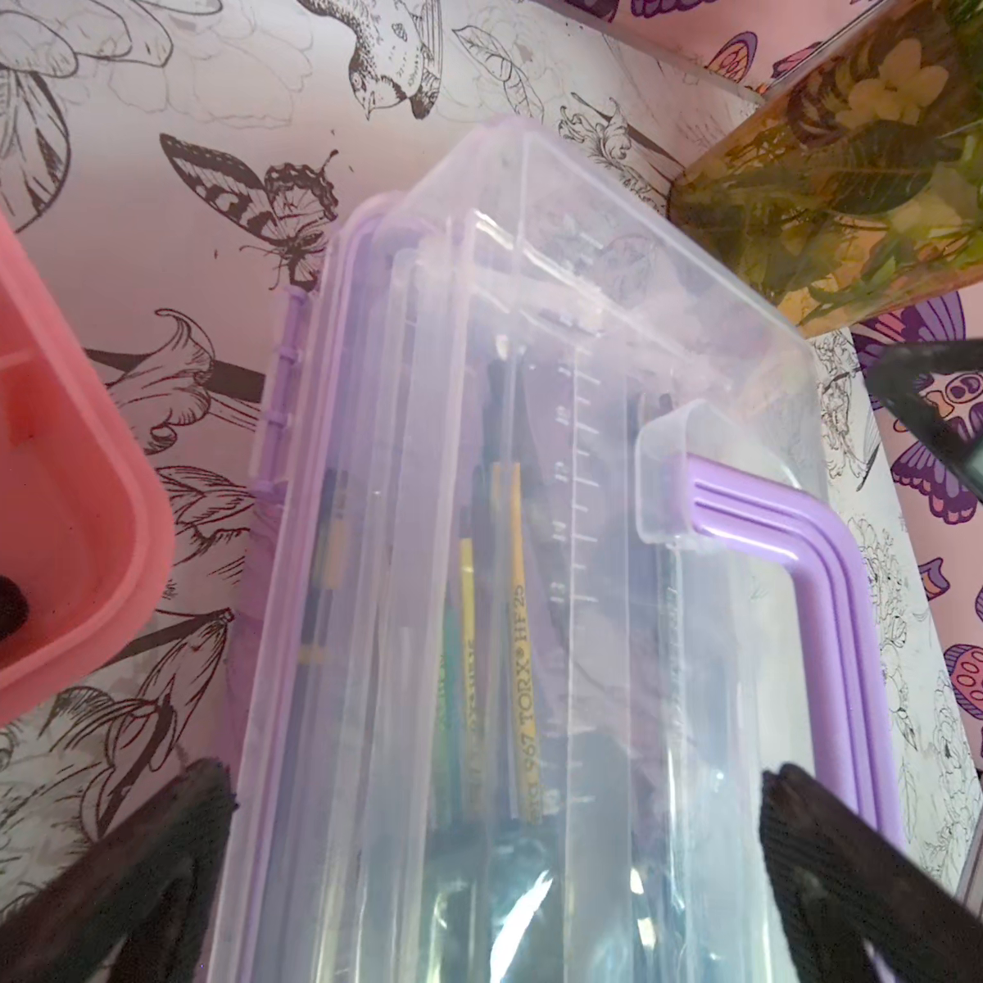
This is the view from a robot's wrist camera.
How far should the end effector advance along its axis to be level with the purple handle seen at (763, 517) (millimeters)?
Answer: 54 mm
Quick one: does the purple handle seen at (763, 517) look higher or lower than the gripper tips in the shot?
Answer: Higher
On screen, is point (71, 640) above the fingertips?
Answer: Yes
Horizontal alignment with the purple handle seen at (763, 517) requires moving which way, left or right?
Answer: Right
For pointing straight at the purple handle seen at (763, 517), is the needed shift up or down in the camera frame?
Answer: Up
